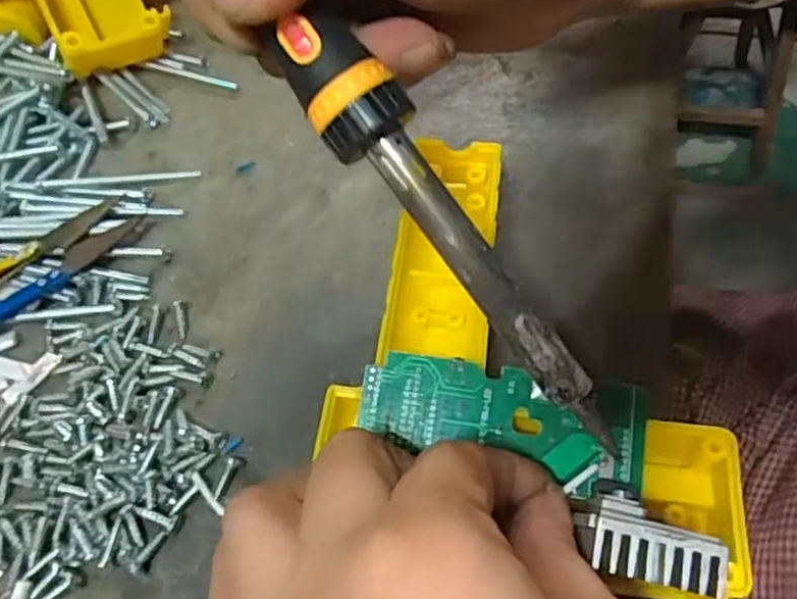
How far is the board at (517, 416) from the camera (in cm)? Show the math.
Edge pixels: (359, 398), (641, 450)
Real size: about 8.2 cm
Apparent size = sqrt((641 - 359)^2 + (450 - 398)^2) = 287 px
Focal length: about 710 px
Distance = focal length * real size / apparent size = 710 * 8.2 / 287 = 20.3 cm
